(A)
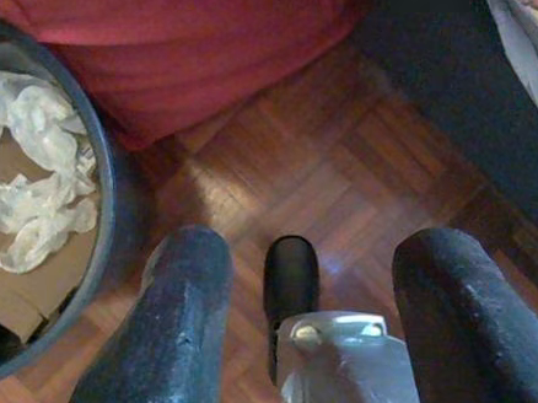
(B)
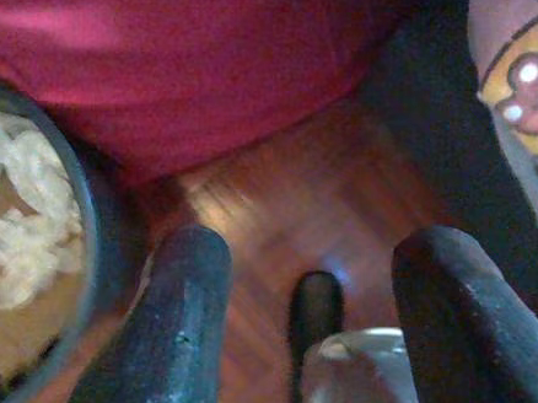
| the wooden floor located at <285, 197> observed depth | 64.7 centimetres |
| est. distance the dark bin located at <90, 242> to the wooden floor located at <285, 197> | 32.7 centimetres |
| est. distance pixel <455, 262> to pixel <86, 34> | 29.6 centimetres |
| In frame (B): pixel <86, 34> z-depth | 31.4 centimetres |
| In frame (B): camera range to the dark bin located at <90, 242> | 35.9 centimetres |
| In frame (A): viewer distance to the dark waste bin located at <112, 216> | 36.0 centimetres |
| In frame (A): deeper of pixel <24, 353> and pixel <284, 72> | pixel <284, 72> |
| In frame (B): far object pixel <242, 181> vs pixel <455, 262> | pixel <242, 181> |
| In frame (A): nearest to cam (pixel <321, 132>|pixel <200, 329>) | pixel <200, 329> |
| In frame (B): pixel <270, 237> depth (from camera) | 64.4 centimetres |
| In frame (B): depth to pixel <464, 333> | 6.9 centimetres |
